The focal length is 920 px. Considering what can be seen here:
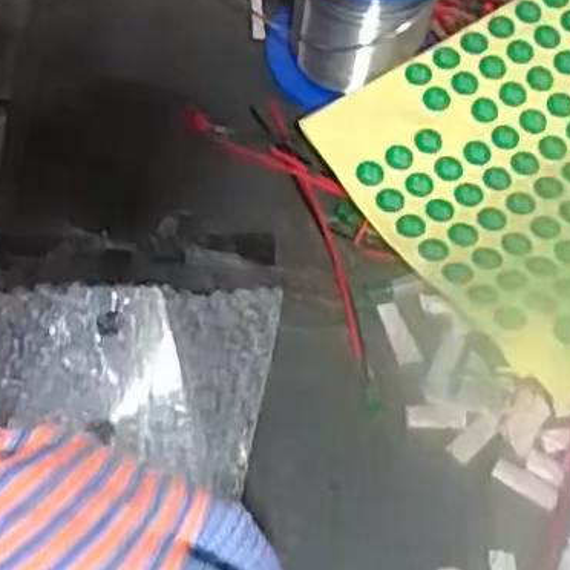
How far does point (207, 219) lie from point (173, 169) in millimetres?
26

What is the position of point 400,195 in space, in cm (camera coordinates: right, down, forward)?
(3.9, -3.0, 30.8)

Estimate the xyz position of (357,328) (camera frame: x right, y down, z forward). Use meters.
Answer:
(0.023, 0.013, 0.290)

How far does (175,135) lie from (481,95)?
0.11m

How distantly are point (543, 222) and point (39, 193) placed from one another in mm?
171

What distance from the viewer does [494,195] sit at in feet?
1.02

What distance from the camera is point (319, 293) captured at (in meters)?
0.29

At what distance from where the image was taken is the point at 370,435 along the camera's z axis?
10.64 inches

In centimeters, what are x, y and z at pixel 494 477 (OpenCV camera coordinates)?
(6.0, 5.5, 26.8)

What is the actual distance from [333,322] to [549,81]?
12.2cm

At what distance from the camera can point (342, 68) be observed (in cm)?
32.6

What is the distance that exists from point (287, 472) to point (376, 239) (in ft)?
0.29

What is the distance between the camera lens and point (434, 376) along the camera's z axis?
28.2cm

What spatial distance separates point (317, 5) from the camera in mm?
308

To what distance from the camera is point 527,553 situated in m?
0.26

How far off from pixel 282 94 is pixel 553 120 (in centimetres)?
9.7

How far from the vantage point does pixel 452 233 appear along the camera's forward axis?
0.30m

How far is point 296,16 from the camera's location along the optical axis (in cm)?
32.4
